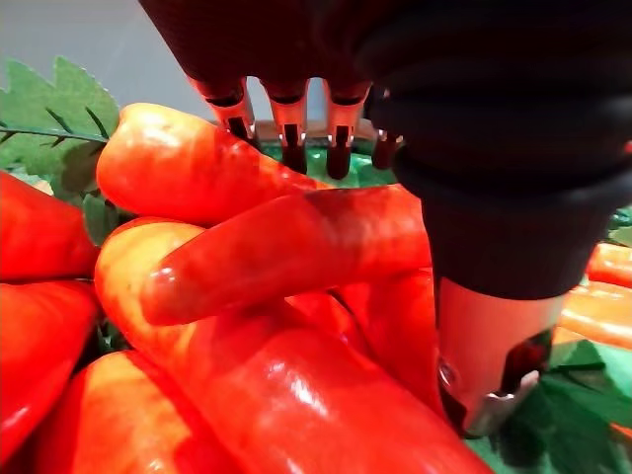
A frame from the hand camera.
Give the 3D distance separating the carrot seen at (287,247) and the surface at (329,412). about 39 mm
How far off is the surface at (465,314) from the surface at (494,374)? about 18 mm
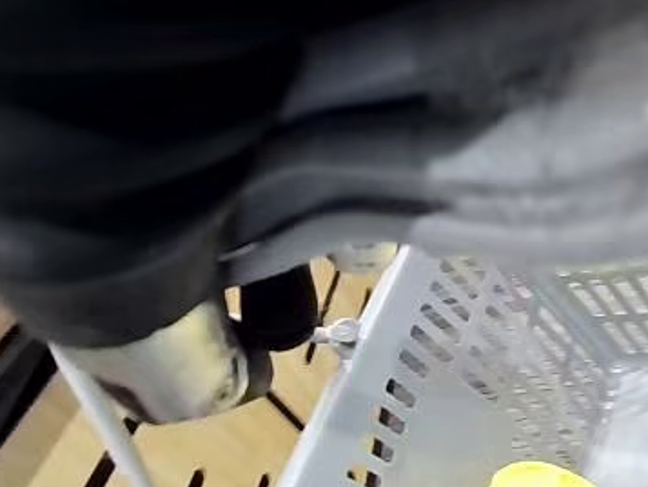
Give the 3D distance separating the surface at (647,315) and the surface at (432,424). about 149 mm
How far off is the surface at (398,295) from the surface at (33,28)? about 235 mm
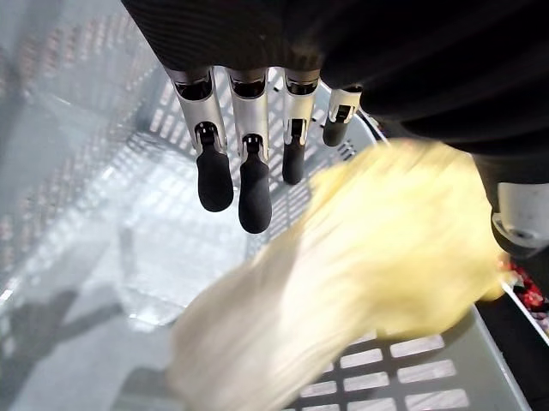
Give the 3D distance separating the surface at (230,38) and the surface at (277,14). about 18 mm
How far off is the surface at (398,371) from the surface at (529,162)? about 157 mm
